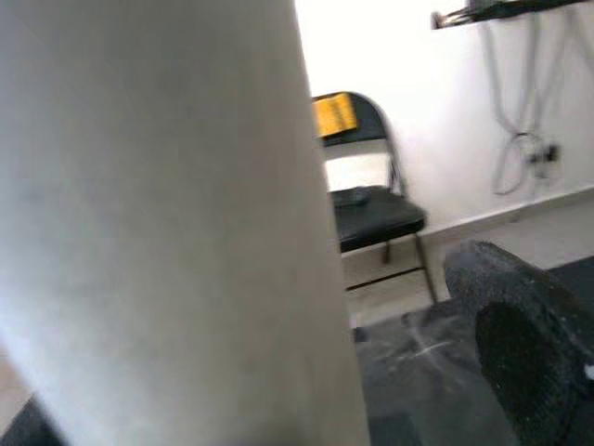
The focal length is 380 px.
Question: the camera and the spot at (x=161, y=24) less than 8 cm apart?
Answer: yes

